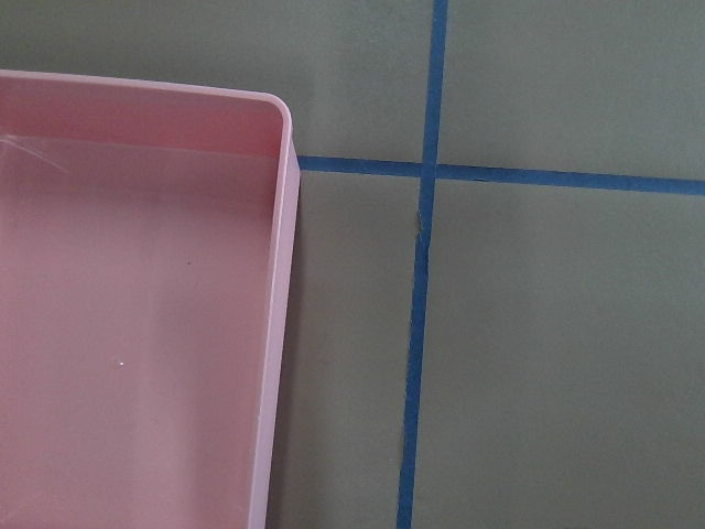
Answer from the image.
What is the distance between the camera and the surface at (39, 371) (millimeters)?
363 mm
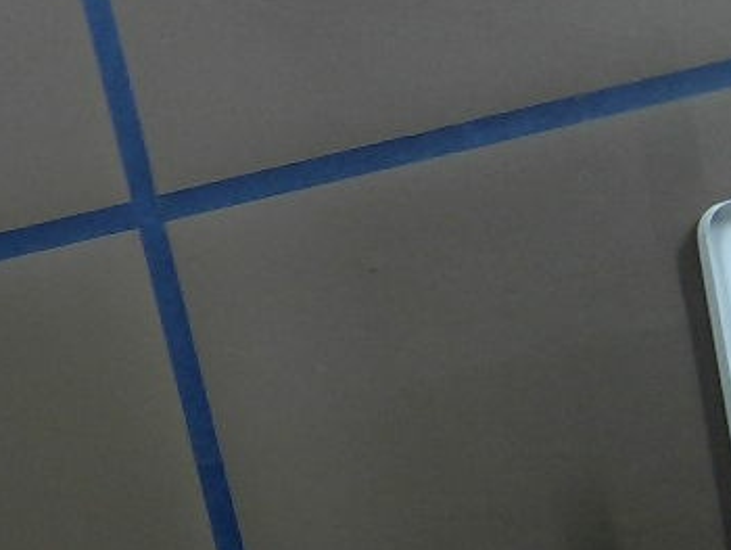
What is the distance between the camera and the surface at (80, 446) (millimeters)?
338 mm
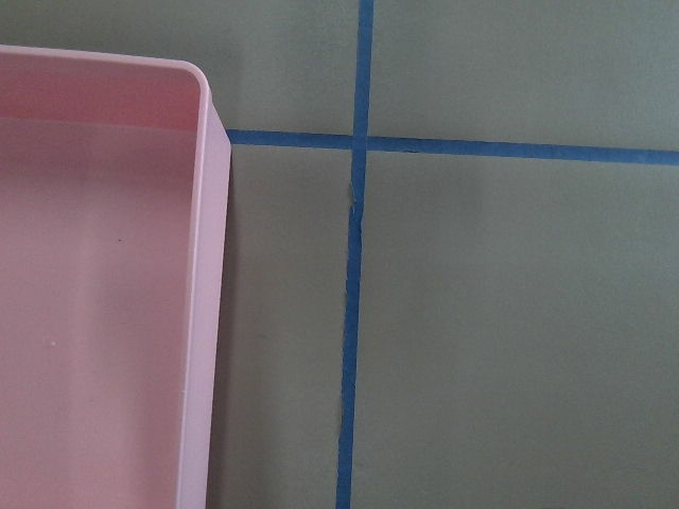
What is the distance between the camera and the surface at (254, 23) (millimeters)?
348 mm
